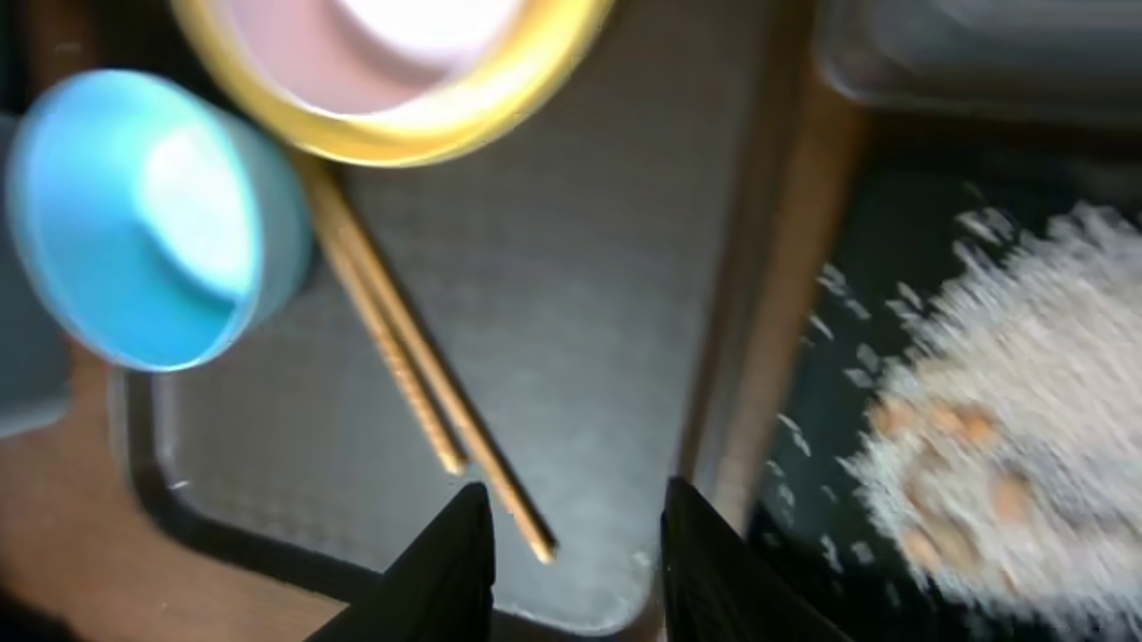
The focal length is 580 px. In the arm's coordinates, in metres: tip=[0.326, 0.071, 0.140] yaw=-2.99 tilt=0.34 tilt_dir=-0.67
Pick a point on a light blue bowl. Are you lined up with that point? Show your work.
Light blue bowl: at (161, 222)
Where the gripper would land: (653, 340)
Gap right in the image ~ -0.242 m
Gap up in the image ~ 0.046 m
Image right, in the arm's axes = (cos(yaw), sin(yaw)) = (cos(-2.99), sin(-2.99)) = (-0.989, -0.151)
Image up, in the arm's axes = (-sin(yaw), cos(yaw)) = (0.151, -0.989)
Move = gap right * image right + gap up * image up = -0.242 * (-0.989, -0.151) + 0.046 * (0.151, -0.989) = (0.246, -0.009) m
New position = tip + move = (0.326, 0.071) + (0.246, -0.009) = (0.572, 0.062) m
Distance to move = sqrt(0.246**2 + (-0.009)**2) = 0.246 m
Lined up (within 0.02 m)? 0.246 >= 0.02, so no
